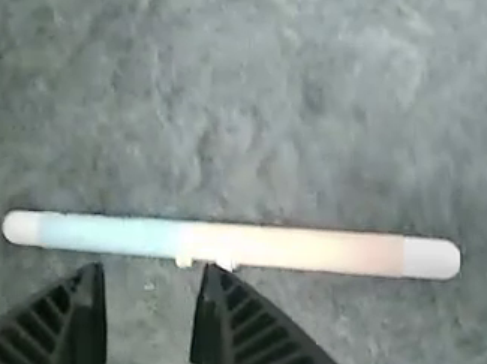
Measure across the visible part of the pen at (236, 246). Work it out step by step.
Physical size ≈ 14.8 cm
Edge pixels: (1, 231), (460, 262)
Size in pixels = √((460 - 1)² + (262 - 231)²) = 460 px
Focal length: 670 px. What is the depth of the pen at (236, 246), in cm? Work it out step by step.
Depth = focal length · physical size / size in pixels = 670 · 14.8 / 460 = 21.6 cm
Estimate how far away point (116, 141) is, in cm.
23.8
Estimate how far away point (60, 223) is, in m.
0.230
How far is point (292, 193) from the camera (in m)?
0.215
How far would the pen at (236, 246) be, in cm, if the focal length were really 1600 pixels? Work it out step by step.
Depth = focal length · physical size / size in pixels = 1600 · 14.8 / 460 = 51.5 cm
